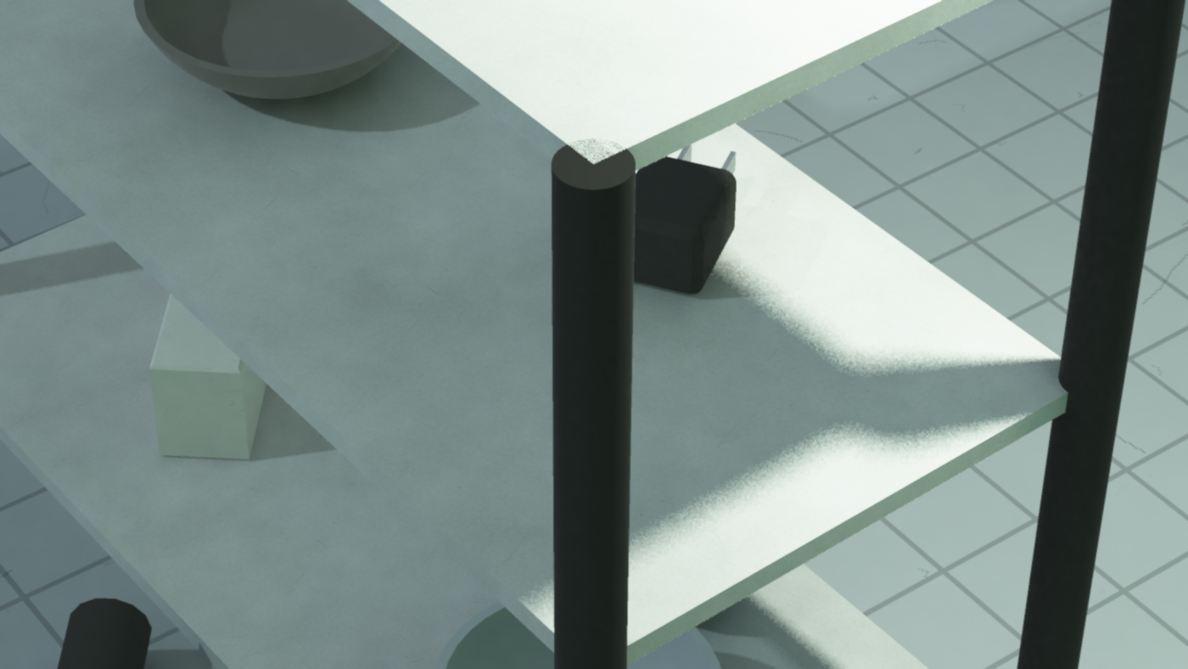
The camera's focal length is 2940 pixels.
What is the depth value of the plug at 682,221 in mm? Tell me briefly.
That's 766 mm.

Taking 1800 mm as the threshold, is the bowl at 266,43 beyond it from the camera?
No.

Tell me the distance from the viewpoint to the surface at 777,568. I need it in mm. Tell me briefly.
About 704 mm from the camera.

Range to the surface at 491,396 in mm? Tell me briefly.
Around 746 mm.

How far is the surface at 203,419 from where the picture was taken in mm? Tell me briefly.
It's 929 mm away.

Tell me how far into the scene the surface at 965,368 sits, measured from the camera. I need it in mm. Tell me briefly.
I'd estimate 756 mm.

